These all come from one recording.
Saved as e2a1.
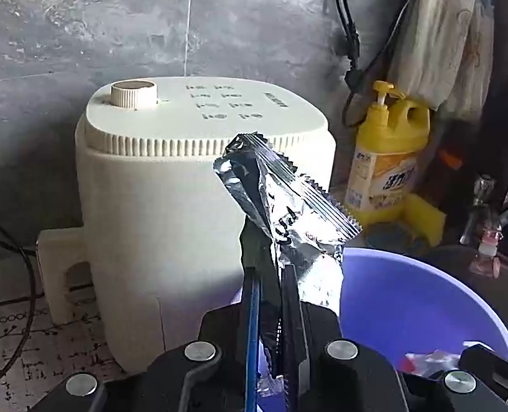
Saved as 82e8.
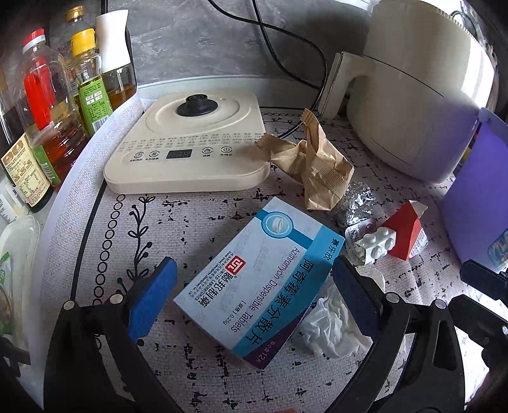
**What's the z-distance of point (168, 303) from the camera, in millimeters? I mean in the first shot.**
~277 millimeters

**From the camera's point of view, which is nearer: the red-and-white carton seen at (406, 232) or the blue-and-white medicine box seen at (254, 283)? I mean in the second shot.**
the blue-and-white medicine box

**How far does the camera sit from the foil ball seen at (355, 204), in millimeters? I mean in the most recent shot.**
~136 millimeters

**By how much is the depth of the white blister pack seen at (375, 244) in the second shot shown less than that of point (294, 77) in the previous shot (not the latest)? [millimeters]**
384 millimeters

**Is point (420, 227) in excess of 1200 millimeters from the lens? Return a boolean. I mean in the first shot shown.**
false

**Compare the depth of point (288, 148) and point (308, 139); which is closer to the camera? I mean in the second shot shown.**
point (308, 139)

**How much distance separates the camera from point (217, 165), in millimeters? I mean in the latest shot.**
~161 millimeters

